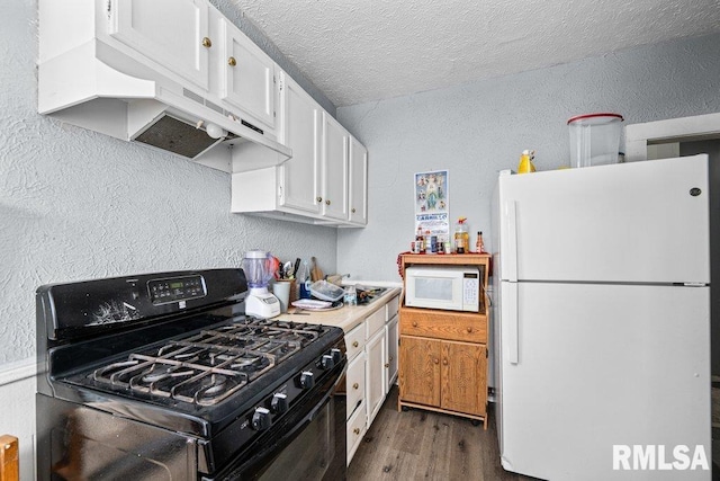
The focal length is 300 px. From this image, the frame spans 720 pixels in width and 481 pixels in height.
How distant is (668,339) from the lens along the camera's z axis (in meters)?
1.36

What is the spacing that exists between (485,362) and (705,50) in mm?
2493

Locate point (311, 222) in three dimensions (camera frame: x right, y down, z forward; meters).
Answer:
(-0.37, -0.14, 2.26)

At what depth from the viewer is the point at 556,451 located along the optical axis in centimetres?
150

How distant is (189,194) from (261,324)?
68cm

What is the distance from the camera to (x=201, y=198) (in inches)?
56.7

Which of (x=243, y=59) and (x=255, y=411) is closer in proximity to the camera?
(x=255, y=411)

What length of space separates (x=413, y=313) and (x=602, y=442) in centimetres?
116

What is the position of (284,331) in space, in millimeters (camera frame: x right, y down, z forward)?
(-314, 376, 1235)

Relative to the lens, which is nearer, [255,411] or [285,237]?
[255,411]

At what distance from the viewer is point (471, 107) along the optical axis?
2482 mm

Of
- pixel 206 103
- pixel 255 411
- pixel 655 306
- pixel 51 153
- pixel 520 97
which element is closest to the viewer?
pixel 255 411

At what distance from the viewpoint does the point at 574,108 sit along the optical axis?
7.29ft

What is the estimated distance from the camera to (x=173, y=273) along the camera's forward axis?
46.5 inches

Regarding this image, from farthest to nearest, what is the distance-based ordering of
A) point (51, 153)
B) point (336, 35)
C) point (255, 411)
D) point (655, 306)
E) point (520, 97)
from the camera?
point (520, 97) > point (336, 35) > point (655, 306) > point (51, 153) > point (255, 411)

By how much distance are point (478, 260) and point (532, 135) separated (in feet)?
3.55

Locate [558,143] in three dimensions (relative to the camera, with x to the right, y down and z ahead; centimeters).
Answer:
(150, -73, 226)

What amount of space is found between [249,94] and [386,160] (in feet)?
5.19

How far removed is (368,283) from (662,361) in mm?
1923

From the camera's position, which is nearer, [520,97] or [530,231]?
[530,231]

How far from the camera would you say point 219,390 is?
2.37ft

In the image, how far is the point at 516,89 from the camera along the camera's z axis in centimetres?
236

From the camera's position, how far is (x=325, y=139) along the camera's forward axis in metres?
2.01
